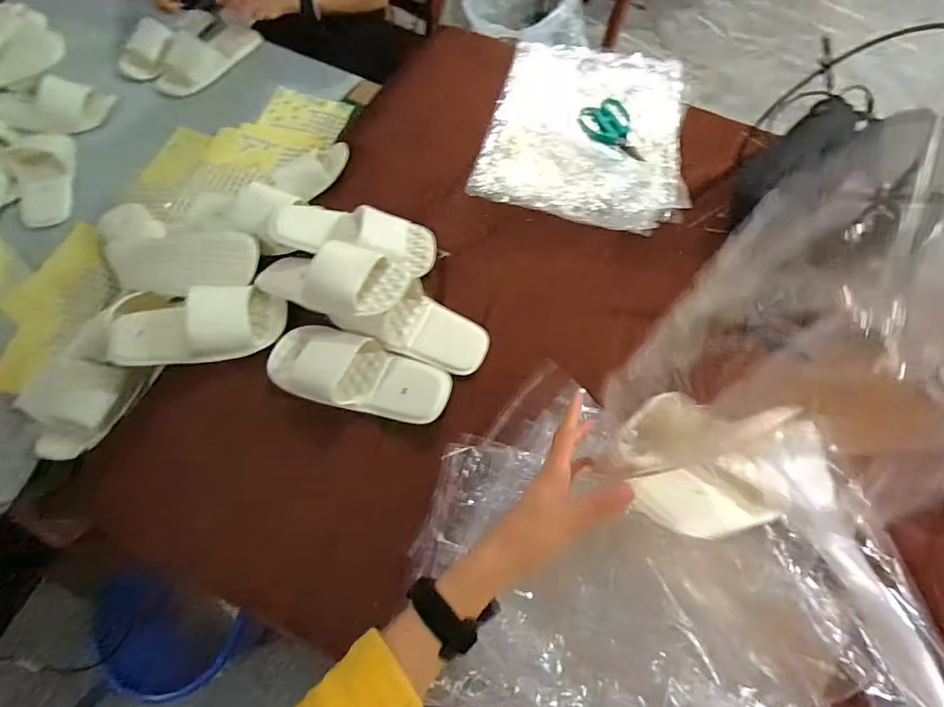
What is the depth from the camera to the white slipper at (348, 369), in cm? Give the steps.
Opposite edges: (270, 351), (448, 399)
Physical size parallel to the image plane ≈ 24.2 cm
Size in pixels = √((448 − 270)² + (399 − 351)²) = 184 px
Focal length ≈ 490 px
Depth = focal length × physical size / size in pixels = 490 × 24.2 / 184 = 64.4 cm
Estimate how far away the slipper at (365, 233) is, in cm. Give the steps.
Opposite edges: (274, 215), (437, 252)
Physical size parallel to the image plane ≈ 24.6 cm
Size in pixels = √((437 − 274)² + (252 − 215)²) = 167 px
Depth = focal length × physical size / size in pixels = 490 × 24.6 / 167 = 72.2 cm
